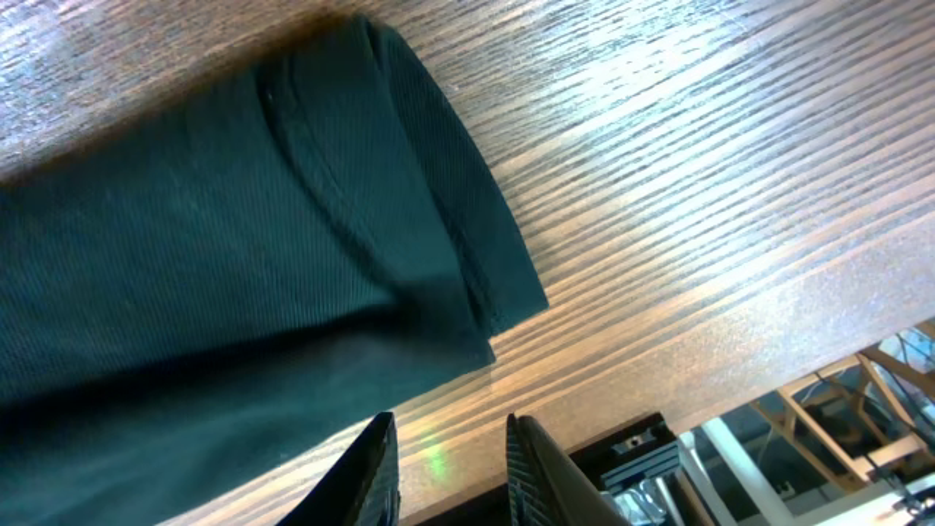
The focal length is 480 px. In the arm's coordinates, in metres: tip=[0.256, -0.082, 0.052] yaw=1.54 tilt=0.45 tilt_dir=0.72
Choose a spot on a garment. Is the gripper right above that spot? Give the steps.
Garment: pixel (268, 272)
Spot straight below the gripper: (407, 268)
Error right in the picture ≈ -0.035 m
Error up in the picture ≈ 0.007 m
Picture right, in the arm's axes = (cos(yaw), sin(yaw)) = (cos(1.54), sin(1.54)) = (0.031, 1.000)
Picture up, in the arm's axes = (-sin(yaw), cos(yaw)) = (-1.000, 0.031)
Move = error right · picture right + error up · picture up = -0.035 · (0.031, 1.000) + 0.007 · (-1.000, 0.031) = (-0.008, -0.035) m
Goal = tip + move = (0.256, -0.082) + (-0.008, -0.035) = (0.248, -0.117) m
Distance to move = √((-0.008)² + (-0.035)²) = 0.036 m
Lined up (within 0.02 m)? 0.036 ≥ 0.02, so no
